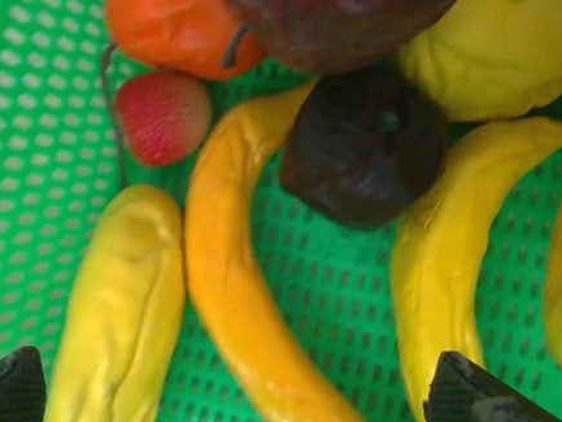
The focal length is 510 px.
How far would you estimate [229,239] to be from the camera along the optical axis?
19.1 cm

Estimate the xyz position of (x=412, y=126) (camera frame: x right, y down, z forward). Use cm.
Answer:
(4.1, -2.7, 16.7)

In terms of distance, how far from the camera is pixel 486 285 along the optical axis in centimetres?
20.8

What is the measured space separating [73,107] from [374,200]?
11.1cm

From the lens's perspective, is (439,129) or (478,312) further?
(478,312)

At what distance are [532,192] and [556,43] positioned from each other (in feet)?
0.225

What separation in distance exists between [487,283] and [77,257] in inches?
6.30

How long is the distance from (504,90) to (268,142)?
8.4 centimetres

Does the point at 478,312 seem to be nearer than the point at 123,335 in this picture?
No

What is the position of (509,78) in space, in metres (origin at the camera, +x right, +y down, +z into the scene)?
(0.071, -0.041, 0.165)

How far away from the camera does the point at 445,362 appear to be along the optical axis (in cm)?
9.0

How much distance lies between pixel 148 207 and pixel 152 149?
0.024 m

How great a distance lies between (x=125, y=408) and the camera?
0.178 metres

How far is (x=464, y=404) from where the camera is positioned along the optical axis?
0.275 feet

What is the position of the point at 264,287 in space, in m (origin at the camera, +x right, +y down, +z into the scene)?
(-0.007, 0.028, 0.191)

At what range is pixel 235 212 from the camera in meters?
0.194

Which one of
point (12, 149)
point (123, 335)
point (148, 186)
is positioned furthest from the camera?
point (148, 186)

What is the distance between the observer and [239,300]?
187 mm

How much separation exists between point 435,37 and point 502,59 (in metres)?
0.021

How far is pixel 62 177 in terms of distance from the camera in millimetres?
178

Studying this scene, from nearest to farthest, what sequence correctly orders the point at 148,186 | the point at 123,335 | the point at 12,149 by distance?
the point at 12,149
the point at 123,335
the point at 148,186

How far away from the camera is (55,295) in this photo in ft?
0.601

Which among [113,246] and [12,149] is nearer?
[12,149]
